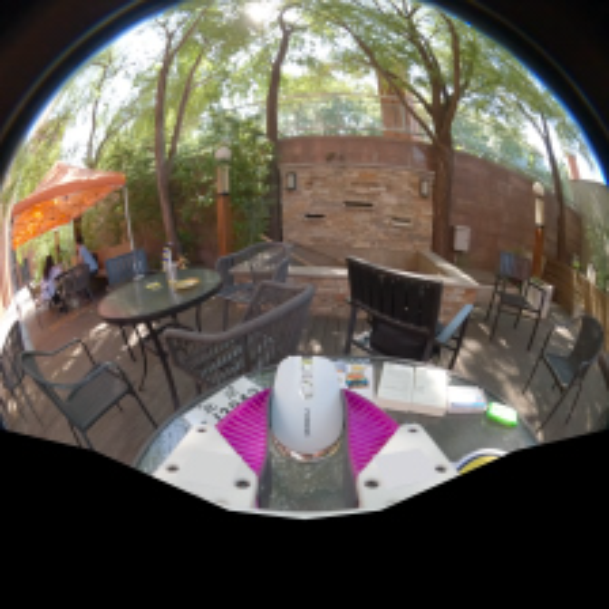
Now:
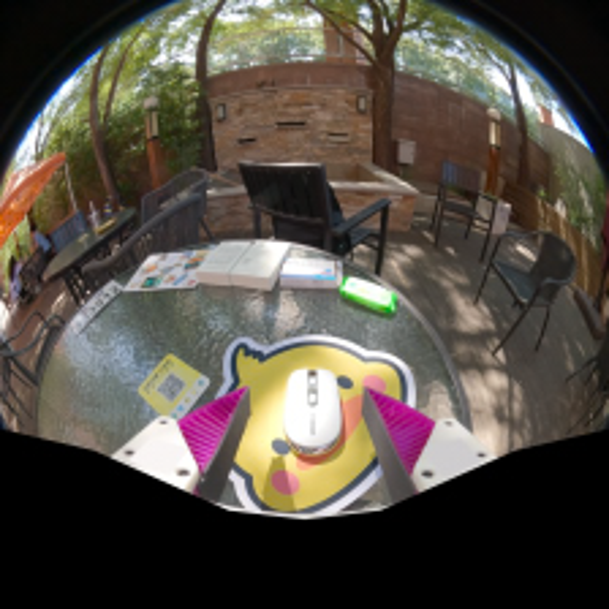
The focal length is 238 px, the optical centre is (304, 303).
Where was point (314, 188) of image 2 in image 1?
[428, 302]
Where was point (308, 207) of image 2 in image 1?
[417, 317]
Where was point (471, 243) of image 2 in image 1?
[520, 332]
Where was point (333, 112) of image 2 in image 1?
[397, 195]
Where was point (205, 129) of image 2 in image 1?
[274, 196]
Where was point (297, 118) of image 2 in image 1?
[365, 198]
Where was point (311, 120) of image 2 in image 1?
[377, 203]
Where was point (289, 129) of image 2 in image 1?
[357, 210]
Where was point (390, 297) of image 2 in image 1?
[515, 415]
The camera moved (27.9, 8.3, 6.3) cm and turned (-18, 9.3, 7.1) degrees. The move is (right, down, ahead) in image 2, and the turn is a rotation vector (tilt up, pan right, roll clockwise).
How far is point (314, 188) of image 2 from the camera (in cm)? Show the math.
Match in image 1: (428, 302)
Lens distortion: too large to triangulate
Estimated depth ≈ 75.9 cm
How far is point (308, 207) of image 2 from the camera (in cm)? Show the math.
Match in image 1: (417, 317)
Lens distortion: too large to triangulate
Estimated depth ≈ 84.7 cm
